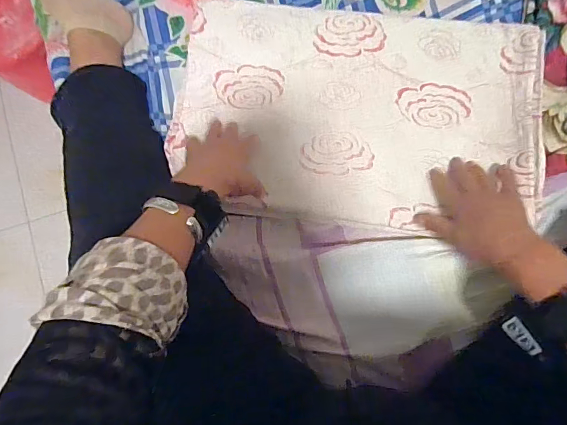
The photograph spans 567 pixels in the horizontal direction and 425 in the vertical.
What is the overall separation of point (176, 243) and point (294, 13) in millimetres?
406

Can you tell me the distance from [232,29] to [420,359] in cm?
51.9

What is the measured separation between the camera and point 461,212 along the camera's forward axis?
450 millimetres

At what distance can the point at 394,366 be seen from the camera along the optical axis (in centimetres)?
49.5

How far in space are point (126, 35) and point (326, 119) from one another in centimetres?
34.2

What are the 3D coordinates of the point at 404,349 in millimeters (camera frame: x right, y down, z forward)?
(154, 175, 494)

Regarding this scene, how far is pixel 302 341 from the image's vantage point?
1.643 ft

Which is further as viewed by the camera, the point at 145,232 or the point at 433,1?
the point at 433,1

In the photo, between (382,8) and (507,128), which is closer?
(507,128)

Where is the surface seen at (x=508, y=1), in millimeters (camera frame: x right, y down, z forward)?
(328, -307, 571)

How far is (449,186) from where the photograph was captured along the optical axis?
479 mm

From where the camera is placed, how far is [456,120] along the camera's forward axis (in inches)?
20.86

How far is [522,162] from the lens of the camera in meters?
0.489

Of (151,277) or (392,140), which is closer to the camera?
(151,277)

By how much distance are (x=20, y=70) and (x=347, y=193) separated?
2.956 feet

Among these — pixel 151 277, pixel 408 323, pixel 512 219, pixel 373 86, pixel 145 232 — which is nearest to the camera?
pixel 151 277

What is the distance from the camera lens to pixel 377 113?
541 mm

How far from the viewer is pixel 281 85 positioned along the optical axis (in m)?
0.554

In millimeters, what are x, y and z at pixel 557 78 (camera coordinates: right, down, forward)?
(373, -183, 532)

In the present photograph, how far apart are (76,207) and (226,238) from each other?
184 mm

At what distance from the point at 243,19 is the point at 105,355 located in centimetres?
49.5

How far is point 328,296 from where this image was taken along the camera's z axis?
50.9 cm

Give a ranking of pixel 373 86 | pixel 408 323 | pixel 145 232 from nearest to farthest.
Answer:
pixel 145 232 → pixel 408 323 → pixel 373 86
